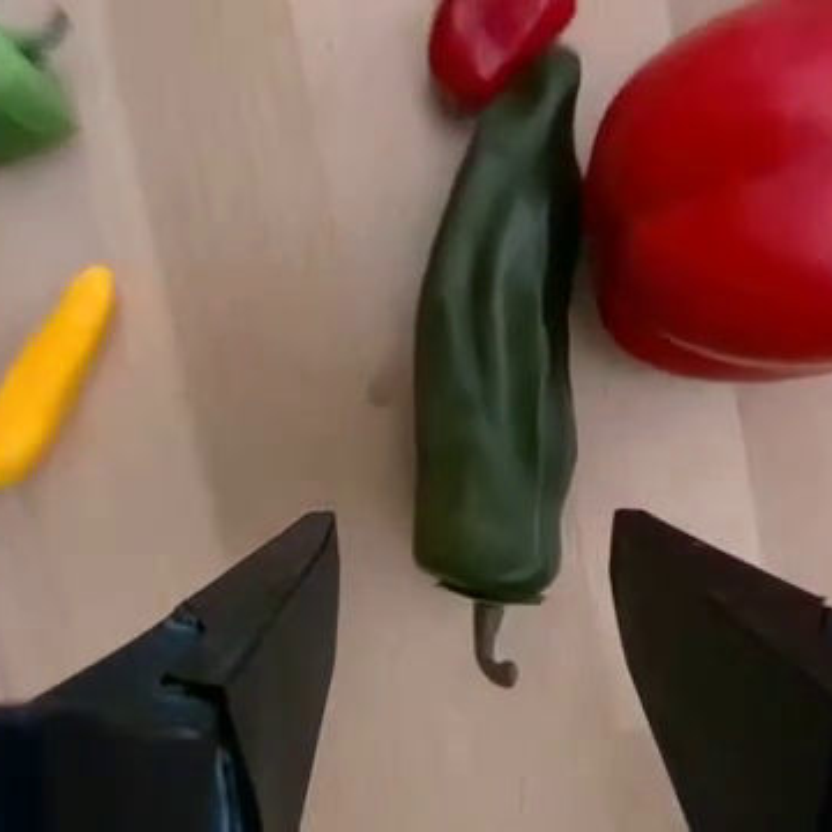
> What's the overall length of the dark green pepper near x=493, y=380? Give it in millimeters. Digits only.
149
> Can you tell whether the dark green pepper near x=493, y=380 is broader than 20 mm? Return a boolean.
true
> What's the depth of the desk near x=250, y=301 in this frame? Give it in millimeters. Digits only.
203
